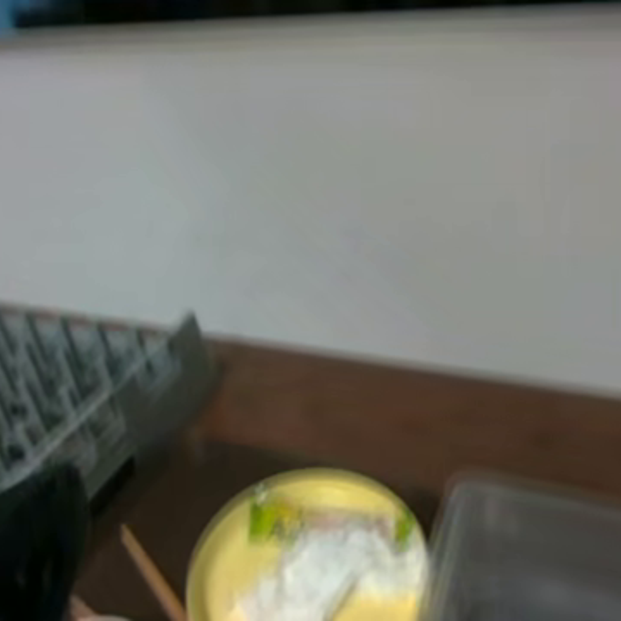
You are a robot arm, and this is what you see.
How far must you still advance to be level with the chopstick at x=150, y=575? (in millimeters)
Approx. 247 millimeters.
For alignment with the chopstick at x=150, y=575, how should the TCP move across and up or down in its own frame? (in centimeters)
Left 16.7 centimeters and down 31.3 centimeters.
